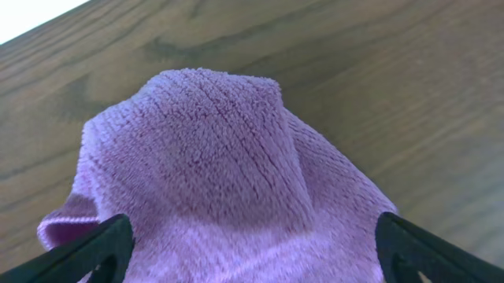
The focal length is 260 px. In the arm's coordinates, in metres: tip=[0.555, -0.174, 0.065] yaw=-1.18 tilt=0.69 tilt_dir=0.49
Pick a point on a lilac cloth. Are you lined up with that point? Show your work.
Lilac cloth: at (253, 207)
Going straight down, the gripper lands at: (255, 226)
Offset right in the image ≈ -0.001 m
Offset up in the image ≈ 0.009 m
Image right, in the arm's axes = (cos(yaw), sin(yaw)) = (cos(-1.18), sin(-1.18)) = (0.381, -0.925)
Image up, in the arm's axes = (-sin(yaw), cos(yaw)) = (0.925, 0.381)
Move = offset right × image right + offset up × image up = -0.001 × (0.381, -0.925) + 0.009 × (0.925, 0.381) = (0.008, 0.004) m
New position = tip + move = (0.555, -0.174) + (0.008, 0.004) = (0.563, -0.170) m
Length of the move = √(0.008² + 0.004²) = 0.009 m
Lined up (within 0.02 m)? 0.009 < 0.02, so yes
